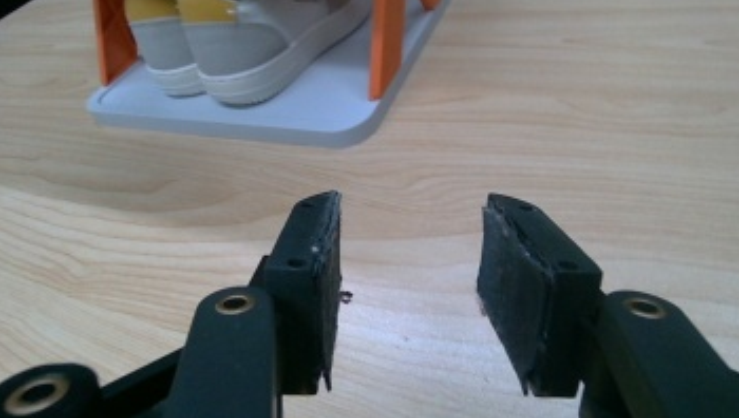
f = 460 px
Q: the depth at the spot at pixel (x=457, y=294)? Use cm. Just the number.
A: 18.6
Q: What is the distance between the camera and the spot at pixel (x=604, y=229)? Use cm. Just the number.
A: 19.1
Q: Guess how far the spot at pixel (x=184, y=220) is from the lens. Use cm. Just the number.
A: 25.2
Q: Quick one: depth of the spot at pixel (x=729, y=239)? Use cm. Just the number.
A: 17.6
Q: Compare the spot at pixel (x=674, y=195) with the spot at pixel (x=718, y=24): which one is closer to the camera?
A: spot at pixel (x=674, y=195)
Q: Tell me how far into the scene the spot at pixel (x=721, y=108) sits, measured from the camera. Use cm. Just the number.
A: 22.1
